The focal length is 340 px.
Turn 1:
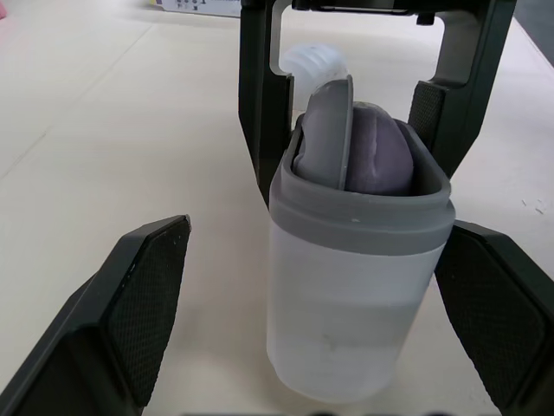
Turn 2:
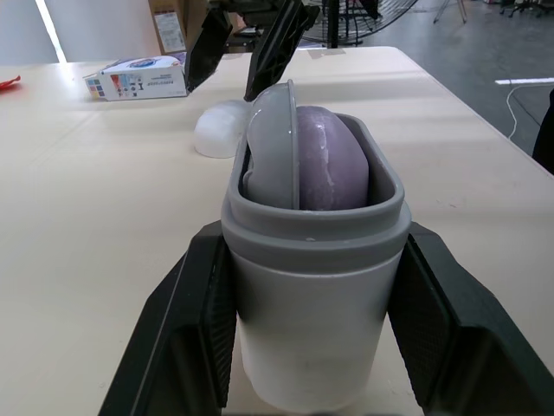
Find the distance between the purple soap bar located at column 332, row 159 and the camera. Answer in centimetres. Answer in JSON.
{"value_cm": 7.2}

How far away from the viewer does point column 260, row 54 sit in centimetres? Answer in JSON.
{"value_cm": 23.1}

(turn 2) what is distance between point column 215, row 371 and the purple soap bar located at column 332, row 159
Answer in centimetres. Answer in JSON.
{"value_cm": 4.9}

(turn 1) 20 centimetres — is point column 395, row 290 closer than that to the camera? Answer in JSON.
{"value": true}

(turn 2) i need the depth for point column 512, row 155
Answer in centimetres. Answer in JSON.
{"value_cm": 24.7}

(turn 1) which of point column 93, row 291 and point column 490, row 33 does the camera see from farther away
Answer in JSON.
{"value": "point column 490, row 33"}

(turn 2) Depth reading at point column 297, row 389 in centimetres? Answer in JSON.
{"value_cm": 8.6}

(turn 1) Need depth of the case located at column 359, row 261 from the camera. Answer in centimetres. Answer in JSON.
{"value_cm": 7.0}

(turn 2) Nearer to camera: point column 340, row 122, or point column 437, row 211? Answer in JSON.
{"value": "point column 340, row 122"}

